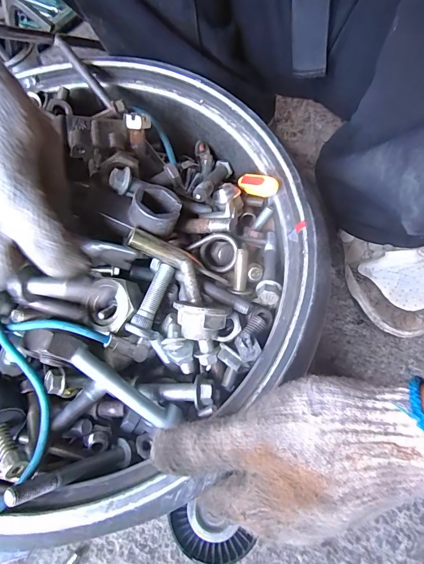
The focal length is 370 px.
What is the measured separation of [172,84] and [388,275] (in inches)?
11.35

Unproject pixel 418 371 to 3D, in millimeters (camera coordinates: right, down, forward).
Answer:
(226, 98, 403)

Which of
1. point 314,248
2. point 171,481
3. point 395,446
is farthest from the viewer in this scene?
point 314,248

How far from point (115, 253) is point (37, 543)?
0.555 ft

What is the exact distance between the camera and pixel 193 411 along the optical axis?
0.267 m

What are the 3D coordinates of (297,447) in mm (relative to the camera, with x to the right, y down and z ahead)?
(41, 79, 175)

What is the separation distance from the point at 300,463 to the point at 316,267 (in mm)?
125

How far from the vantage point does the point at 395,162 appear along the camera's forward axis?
259 mm

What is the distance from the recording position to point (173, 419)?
0.786ft

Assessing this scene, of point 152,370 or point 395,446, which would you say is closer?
point 395,446

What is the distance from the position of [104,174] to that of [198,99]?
12.2 centimetres

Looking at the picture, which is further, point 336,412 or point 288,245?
point 288,245

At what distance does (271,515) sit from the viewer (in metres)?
0.181

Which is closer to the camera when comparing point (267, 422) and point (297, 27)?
point (267, 422)

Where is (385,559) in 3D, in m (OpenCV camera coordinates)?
(0.153, 0.246, 0.325)

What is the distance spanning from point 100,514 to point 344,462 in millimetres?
131

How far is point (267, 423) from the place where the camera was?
0.181 meters

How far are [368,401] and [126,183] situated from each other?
0.653ft

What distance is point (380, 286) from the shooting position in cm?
39.2

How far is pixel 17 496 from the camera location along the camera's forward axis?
0.191 metres

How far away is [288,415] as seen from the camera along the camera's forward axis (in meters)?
0.181

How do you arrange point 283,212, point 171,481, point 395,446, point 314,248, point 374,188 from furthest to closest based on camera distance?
point 374,188
point 283,212
point 314,248
point 171,481
point 395,446

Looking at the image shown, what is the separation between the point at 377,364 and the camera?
1.329ft
